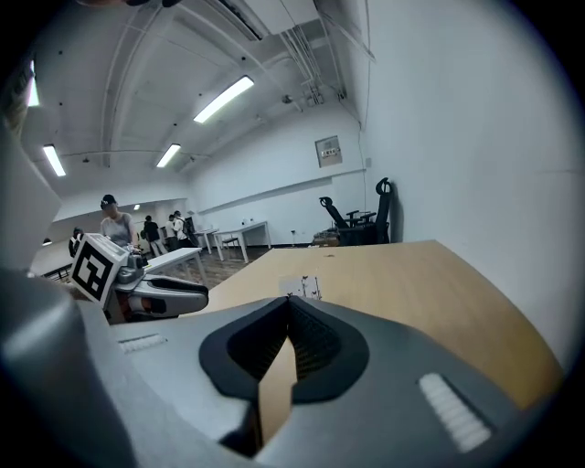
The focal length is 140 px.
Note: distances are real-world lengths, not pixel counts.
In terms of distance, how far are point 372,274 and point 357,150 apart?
2339 millimetres

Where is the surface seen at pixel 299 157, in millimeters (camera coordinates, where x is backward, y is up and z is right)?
(-2457, 1366, 154)

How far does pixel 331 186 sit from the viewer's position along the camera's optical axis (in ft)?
7.967

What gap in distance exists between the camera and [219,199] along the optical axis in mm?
3506

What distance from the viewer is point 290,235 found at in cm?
302.2

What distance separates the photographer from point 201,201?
384.2cm

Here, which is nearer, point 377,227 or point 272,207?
point 377,227

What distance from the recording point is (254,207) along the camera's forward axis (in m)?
3.206

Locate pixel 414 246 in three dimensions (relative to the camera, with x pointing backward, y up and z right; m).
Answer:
(-0.525, -0.081, 0.584)

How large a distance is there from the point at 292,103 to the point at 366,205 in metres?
2.275

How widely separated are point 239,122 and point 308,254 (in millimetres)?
3069

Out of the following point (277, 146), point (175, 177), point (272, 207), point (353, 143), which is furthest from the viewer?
point (175, 177)

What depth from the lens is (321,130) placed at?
215.7cm

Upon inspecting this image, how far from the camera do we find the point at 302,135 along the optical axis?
2.315 m

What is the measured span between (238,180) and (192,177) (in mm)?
2094

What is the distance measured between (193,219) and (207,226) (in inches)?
35.54

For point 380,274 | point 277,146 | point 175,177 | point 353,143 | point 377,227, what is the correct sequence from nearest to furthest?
point 380,274 < point 377,227 < point 353,143 < point 277,146 < point 175,177

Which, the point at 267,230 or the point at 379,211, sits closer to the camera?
the point at 379,211

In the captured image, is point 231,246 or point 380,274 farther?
point 231,246

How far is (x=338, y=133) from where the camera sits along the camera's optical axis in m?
2.065

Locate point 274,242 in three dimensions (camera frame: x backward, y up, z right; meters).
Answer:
(-3.235, -0.315, -0.393)

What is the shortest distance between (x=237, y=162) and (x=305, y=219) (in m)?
2.127

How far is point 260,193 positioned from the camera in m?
2.975
